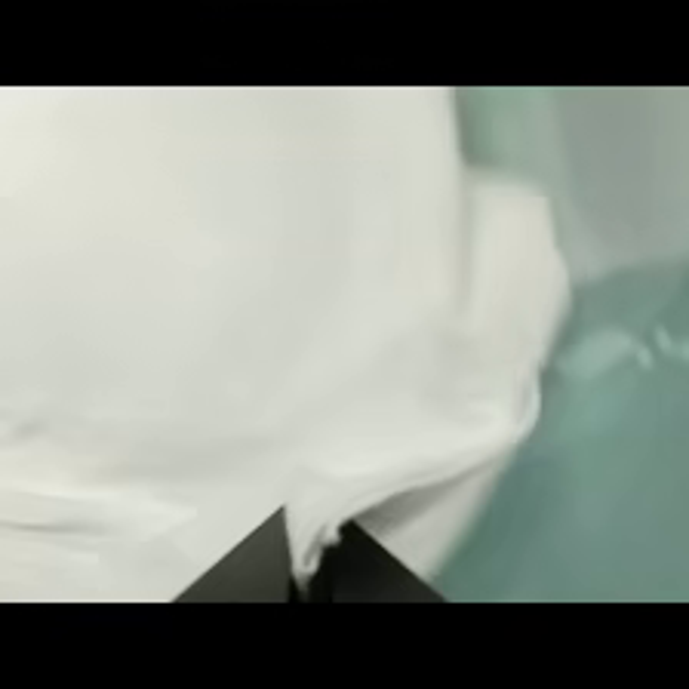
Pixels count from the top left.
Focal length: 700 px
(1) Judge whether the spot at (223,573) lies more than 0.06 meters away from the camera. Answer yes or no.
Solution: yes
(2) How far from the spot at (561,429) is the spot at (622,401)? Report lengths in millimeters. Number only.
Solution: 21
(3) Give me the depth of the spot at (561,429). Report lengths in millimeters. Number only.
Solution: 220
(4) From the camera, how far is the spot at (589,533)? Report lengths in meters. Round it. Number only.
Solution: 0.22
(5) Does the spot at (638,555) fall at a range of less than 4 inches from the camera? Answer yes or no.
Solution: no
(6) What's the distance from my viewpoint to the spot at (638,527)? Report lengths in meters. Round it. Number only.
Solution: 0.21
